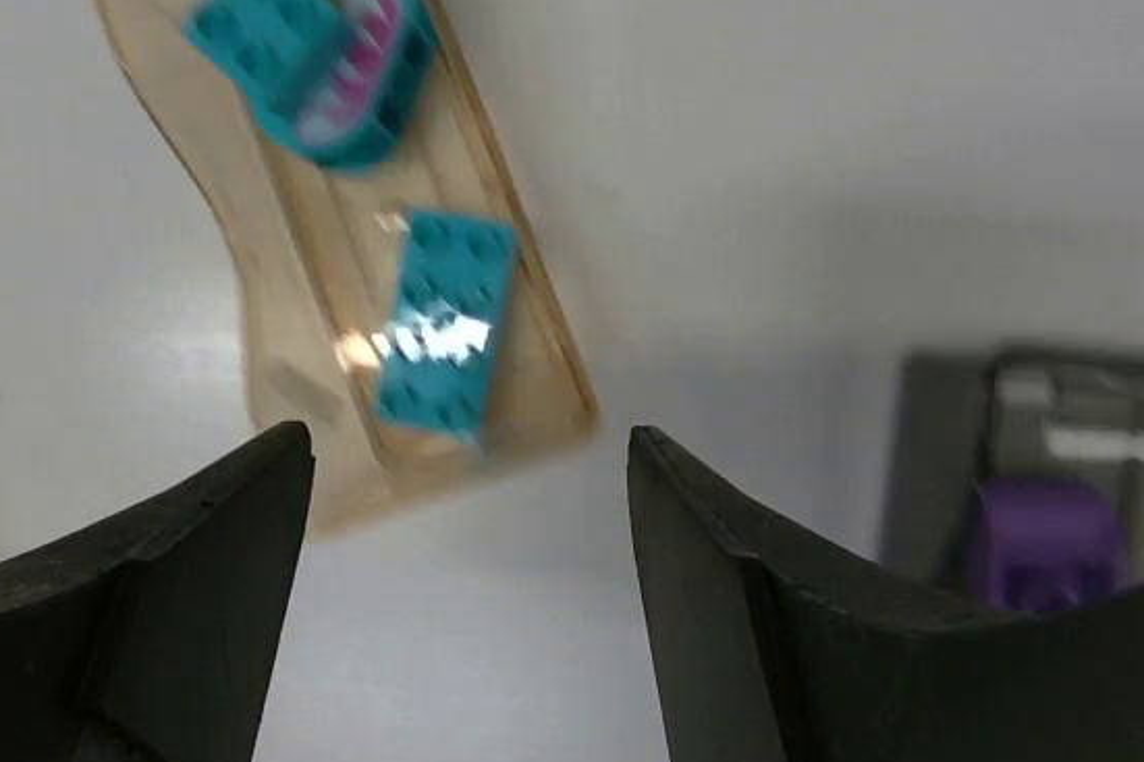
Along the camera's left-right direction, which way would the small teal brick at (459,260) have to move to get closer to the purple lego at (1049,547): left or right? right
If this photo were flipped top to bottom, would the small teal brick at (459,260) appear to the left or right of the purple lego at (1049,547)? left
